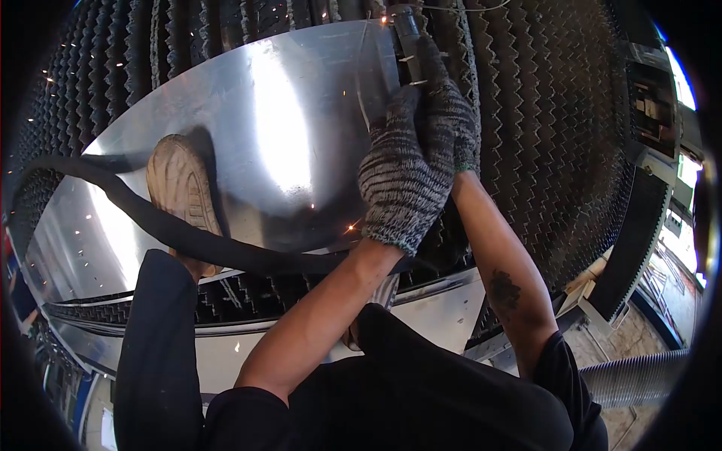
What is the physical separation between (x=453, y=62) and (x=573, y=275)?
1.305 meters

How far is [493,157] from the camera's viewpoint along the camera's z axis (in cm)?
46.3

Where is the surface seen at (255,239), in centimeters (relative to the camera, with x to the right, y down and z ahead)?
(-19.7, 3.3, 41.2)

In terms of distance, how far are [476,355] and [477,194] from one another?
1109 mm

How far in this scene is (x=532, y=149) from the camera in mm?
470

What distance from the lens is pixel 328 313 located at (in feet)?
0.681

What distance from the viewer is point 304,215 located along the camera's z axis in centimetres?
41.3

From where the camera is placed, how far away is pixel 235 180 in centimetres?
36.7

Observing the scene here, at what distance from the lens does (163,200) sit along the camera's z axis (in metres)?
0.251

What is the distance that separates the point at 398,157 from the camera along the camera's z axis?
20.8 cm

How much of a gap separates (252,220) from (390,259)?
0.291 meters

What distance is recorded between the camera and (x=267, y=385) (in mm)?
188

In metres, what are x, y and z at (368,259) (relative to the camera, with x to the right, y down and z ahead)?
(0.009, 0.035, 0.215)

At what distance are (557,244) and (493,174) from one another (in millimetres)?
566

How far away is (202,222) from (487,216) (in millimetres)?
414

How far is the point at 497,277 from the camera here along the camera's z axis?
24.4cm

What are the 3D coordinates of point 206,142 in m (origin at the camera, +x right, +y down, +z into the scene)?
(-0.268, -0.140, 0.327)
